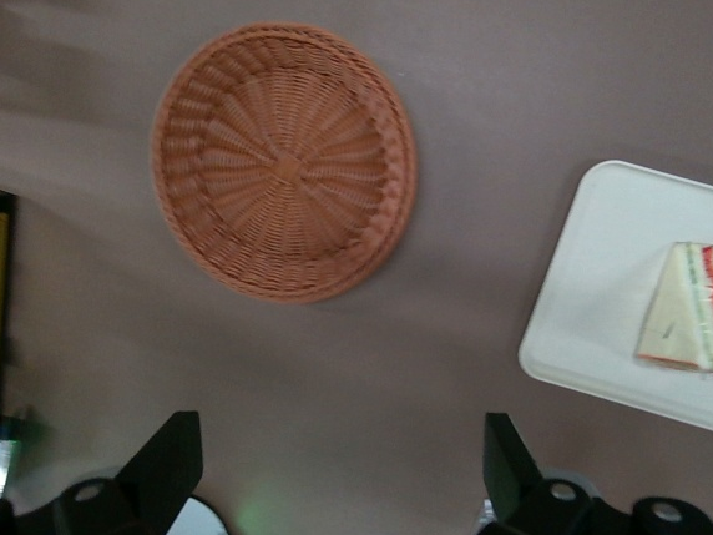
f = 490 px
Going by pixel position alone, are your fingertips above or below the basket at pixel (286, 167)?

The fingertips appear below the basket at pixel (286, 167) in the image.

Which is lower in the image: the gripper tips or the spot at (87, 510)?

In the image, the spot at (87, 510) appears lower than the gripper tips.

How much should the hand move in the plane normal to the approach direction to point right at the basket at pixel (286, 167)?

It's 9.6 centimeters left and 9.6 centimeters up.

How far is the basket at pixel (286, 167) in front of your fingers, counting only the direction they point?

Still 41.2 centimeters.

